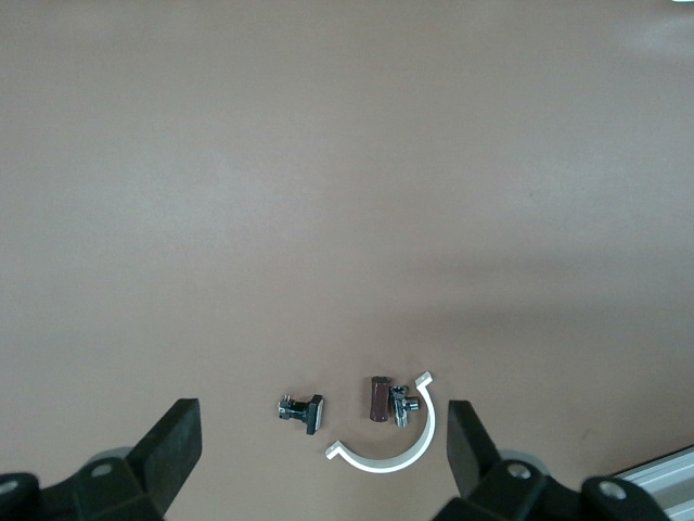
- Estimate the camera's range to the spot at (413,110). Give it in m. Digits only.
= 0.606
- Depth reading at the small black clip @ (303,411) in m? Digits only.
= 0.628
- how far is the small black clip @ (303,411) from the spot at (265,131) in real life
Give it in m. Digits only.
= 0.416
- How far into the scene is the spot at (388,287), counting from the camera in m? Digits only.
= 0.630
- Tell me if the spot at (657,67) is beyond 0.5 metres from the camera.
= yes
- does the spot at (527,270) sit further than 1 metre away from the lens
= no
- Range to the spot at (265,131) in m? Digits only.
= 0.607
